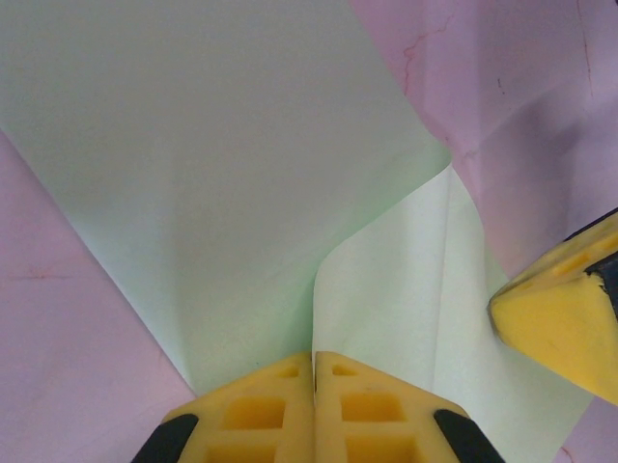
How far does the point at column 473, row 188 sit from the point at column 272, row 241 (cm)? Answer: Somewhere around 7.5 centimeters.
Camera-to-point at column 172, row 387 range (cm)? Answer: 8.3 centimeters.
The point at column 603, row 135 vs the point at column 272, row 241: how much deeper into the scene is the first (cm)? Answer: My estimate is 7.1 centimeters.
Which is further off, the point at column 380, row 90 or the point at column 569, row 325? Answer: The point at column 380, row 90 lies farther out.
